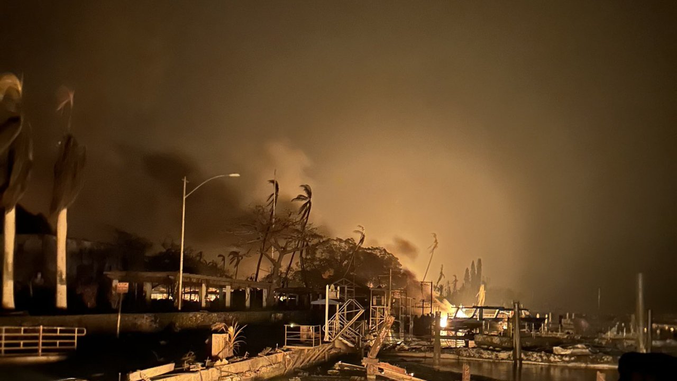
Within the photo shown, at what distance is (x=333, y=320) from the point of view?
42812mm

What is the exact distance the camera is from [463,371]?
93.2 ft

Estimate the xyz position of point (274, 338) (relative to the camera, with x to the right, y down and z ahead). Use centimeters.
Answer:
(-425, 989, 3891)

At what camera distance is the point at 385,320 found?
31969 mm

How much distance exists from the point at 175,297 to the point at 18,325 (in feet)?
45.5

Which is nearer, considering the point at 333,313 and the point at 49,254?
the point at 49,254

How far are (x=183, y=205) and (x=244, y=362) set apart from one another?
40.4 ft

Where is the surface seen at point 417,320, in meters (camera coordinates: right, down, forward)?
(9.14, 15.17, 67.94)

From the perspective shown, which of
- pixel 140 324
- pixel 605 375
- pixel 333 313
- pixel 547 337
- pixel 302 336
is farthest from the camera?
pixel 547 337

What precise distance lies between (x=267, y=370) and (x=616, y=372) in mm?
29194

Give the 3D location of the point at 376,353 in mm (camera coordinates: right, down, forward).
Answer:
(1946, 8368, 30031)

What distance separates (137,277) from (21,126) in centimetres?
1224

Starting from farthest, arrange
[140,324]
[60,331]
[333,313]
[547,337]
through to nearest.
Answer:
1. [547,337]
2. [333,313]
3. [140,324]
4. [60,331]

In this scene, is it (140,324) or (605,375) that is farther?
(605,375)

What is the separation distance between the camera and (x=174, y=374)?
19.8 m

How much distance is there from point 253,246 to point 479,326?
2898 cm

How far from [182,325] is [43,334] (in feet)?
36.5

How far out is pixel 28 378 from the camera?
1892 cm

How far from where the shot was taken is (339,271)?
76750mm

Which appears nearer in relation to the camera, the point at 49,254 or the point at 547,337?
the point at 49,254

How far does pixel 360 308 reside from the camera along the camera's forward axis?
46.9m

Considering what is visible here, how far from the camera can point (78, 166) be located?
35750mm

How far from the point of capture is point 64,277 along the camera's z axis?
34.3m
